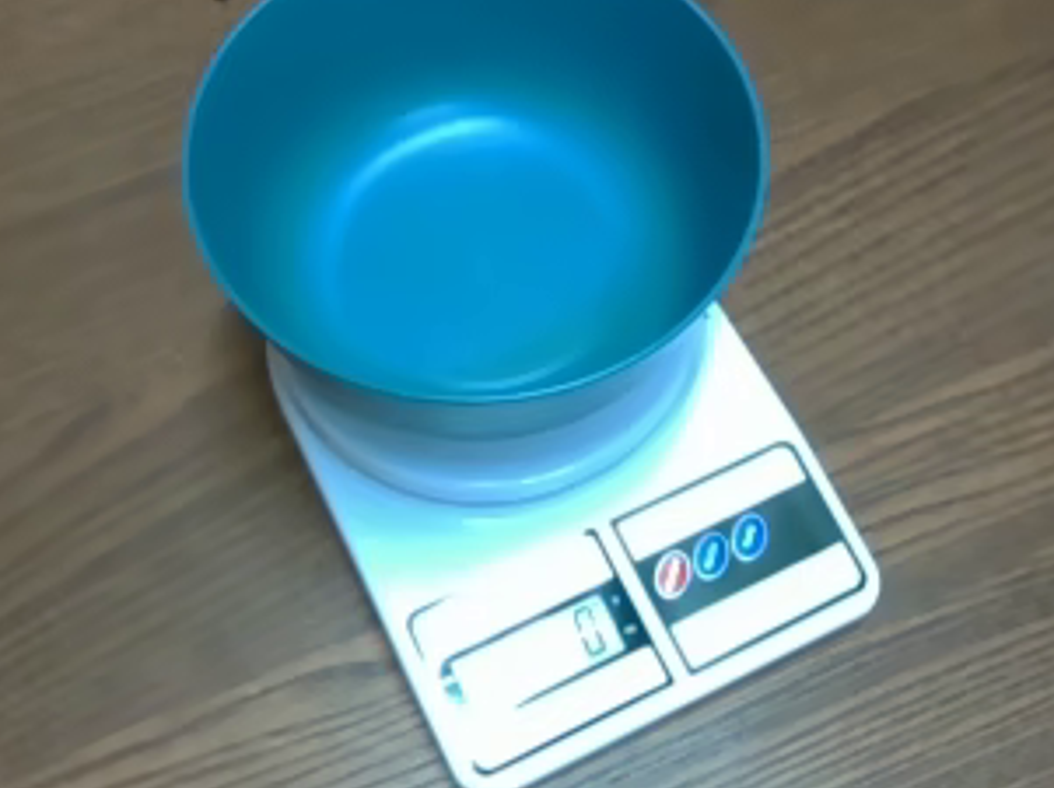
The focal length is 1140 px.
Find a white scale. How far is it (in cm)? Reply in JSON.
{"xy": [607, 558], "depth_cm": 36.6}
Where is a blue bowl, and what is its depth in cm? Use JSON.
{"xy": [474, 141], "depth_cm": 39.7}
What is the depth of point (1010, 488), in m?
0.398
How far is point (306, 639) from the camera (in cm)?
37.7
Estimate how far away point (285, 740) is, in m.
0.364
